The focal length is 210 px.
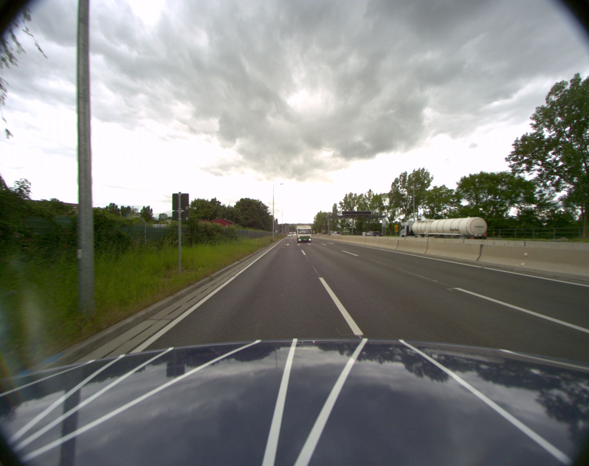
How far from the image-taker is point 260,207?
7582cm

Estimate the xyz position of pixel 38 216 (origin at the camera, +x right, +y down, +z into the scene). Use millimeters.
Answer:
(-7830, -559, 6292)

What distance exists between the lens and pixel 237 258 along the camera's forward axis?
38.6ft

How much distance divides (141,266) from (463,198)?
145ft

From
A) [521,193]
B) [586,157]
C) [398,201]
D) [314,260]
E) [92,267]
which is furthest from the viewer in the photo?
[398,201]

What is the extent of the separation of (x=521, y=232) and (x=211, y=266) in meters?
42.0

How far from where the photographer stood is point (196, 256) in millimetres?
10196

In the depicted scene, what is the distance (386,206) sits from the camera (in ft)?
229

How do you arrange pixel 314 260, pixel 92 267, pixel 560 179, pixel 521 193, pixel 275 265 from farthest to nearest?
1. pixel 521 193
2. pixel 560 179
3. pixel 314 260
4. pixel 275 265
5. pixel 92 267

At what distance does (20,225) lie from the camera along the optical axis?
5861mm

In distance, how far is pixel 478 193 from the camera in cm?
3316

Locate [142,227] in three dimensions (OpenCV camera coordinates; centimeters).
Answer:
(-782, -41, 1054)

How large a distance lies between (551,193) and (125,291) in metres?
43.5

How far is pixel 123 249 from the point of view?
8.90 metres

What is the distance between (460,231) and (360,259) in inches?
771

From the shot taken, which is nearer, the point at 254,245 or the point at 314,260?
the point at 314,260

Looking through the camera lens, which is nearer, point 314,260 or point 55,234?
point 55,234

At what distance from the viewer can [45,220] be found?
6.43m

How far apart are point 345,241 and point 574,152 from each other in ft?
79.8

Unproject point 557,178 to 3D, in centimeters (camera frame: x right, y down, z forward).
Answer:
(3289, -703, 2593)

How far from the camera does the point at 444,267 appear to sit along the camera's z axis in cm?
873

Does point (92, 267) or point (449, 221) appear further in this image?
point (449, 221)

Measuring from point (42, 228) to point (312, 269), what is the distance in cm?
915
